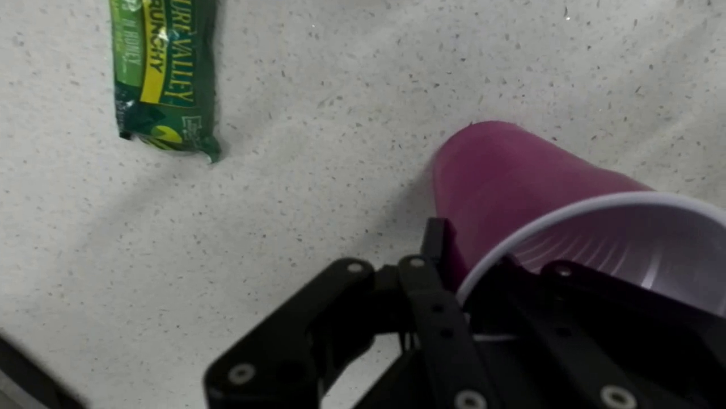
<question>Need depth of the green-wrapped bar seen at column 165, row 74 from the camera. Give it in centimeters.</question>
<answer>Approx. 17.9cm.</answer>
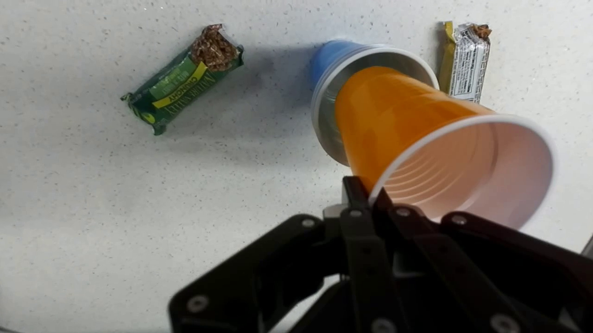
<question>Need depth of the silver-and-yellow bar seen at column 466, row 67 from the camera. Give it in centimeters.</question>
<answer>Approx. 34.2cm.</answer>
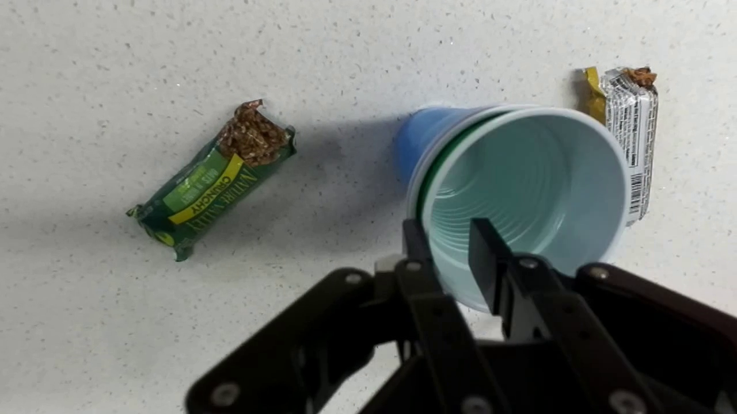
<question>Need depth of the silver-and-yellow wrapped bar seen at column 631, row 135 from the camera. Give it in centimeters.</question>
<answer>Approx. 28.8cm.</answer>
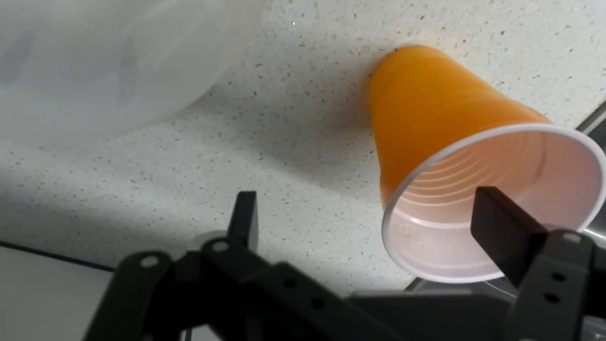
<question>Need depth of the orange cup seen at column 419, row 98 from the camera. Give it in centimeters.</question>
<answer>Approx. 19.8cm.</answer>
